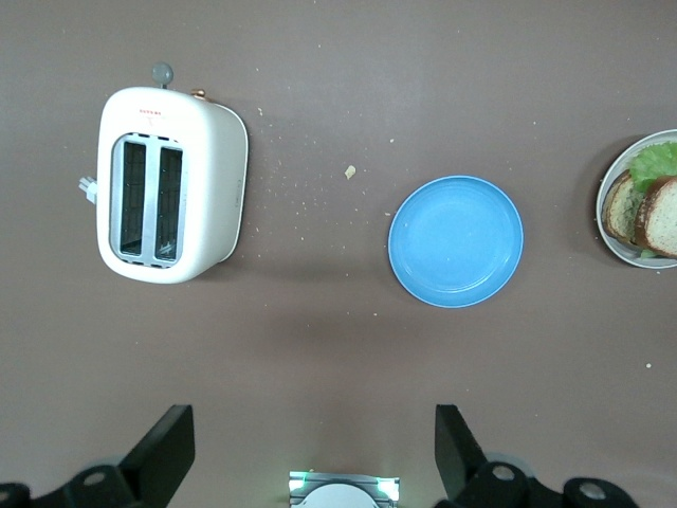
For a two-finger grasp, how wide is the blue plate located at (457, 235)?
Answer: 197 millimetres.
From where this photo was taken, how far away is the lettuce leaf located at (657, 161)?
Answer: 568 millimetres.
Measure how far the slice located at (657, 216) and the lettuce leaf located at (657, 161) are from each other.
Answer: 93 millimetres.
